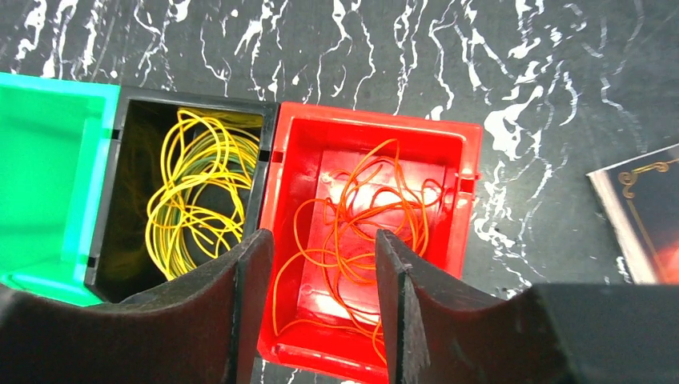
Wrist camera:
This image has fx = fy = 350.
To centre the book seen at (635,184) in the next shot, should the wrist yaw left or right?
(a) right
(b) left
(a) right
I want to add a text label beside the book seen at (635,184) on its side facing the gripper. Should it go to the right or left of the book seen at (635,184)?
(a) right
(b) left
(b) left
